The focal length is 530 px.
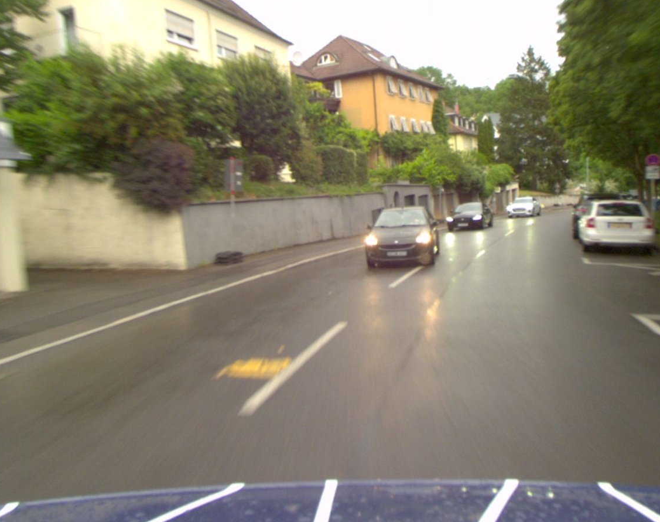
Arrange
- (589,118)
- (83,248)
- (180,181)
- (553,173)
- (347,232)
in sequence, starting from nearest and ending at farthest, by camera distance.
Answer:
(180,181) < (83,248) < (589,118) < (347,232) < (553,173)

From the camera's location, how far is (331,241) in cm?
2289

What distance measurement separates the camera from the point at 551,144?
73398 millimetres

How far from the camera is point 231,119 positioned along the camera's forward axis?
658 inches

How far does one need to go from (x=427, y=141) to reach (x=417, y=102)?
7.34 m

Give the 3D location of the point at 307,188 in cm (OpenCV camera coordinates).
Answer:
(-95, -305, 2221)

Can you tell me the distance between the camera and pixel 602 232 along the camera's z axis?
13967mm

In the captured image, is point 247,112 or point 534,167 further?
point 534,167

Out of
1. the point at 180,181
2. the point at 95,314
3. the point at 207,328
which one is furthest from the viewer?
the point at 180,181

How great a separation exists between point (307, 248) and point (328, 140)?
18.7 metres

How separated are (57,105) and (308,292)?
1027 centimetres

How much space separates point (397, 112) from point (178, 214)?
33997 mm

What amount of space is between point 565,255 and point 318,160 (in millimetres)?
12092

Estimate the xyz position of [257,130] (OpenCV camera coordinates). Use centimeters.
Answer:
(-252, -452, 1807)

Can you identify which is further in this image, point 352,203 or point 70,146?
point 352,203

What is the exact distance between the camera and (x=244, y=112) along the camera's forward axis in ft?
58.1

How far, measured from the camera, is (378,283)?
1095cm

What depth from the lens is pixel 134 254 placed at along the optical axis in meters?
14.3

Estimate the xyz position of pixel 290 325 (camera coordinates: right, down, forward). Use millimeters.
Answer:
(-583, 912, 7861)

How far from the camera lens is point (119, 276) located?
46.1ft

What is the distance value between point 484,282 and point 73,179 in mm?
11080

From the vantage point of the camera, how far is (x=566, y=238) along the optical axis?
19.4 metres

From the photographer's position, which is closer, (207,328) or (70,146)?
(207,328)
